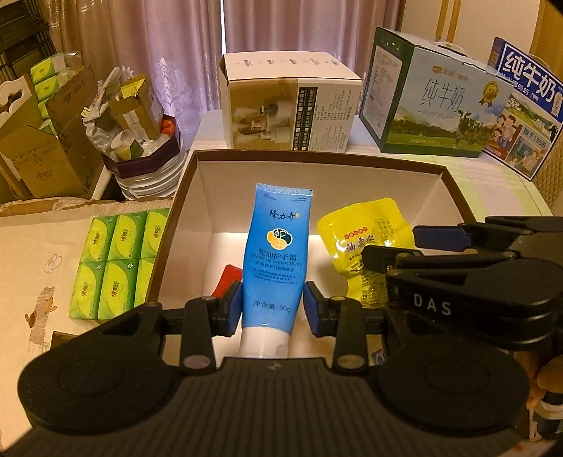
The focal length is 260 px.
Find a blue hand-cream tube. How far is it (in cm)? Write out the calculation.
Pixel: (274, 267)
Edges: (242, 269), (305, 274)
Size in the image = sqrt((305 - 242)^2 + (274 - 269)^2) = 63 px
Physical size ≈ 3.9 cm
Distance from the camera = focal length * physical size / size in the image = 260 * 3.9 / 63 = 16.1 cm
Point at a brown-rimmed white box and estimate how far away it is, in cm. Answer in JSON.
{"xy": [206, 232], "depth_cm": 26.3}
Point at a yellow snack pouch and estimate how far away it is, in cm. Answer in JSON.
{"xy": [356, 226], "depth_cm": 19.6}
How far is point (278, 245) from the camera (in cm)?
17.0
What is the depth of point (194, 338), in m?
0.07
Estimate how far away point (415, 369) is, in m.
0.05
